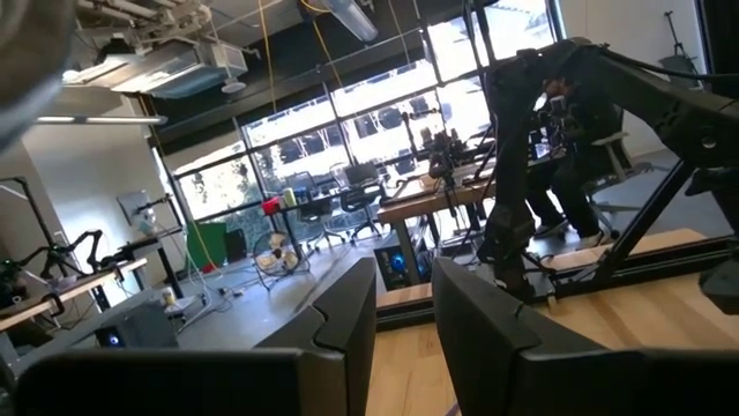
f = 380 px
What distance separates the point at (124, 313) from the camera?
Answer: 3.28 m
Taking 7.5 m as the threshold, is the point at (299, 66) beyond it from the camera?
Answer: No
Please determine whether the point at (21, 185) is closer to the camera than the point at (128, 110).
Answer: Yes
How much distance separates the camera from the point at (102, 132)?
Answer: 4.58 m
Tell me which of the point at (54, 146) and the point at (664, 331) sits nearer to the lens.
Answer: The point at (664, 331)
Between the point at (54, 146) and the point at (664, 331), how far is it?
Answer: 5.28 m
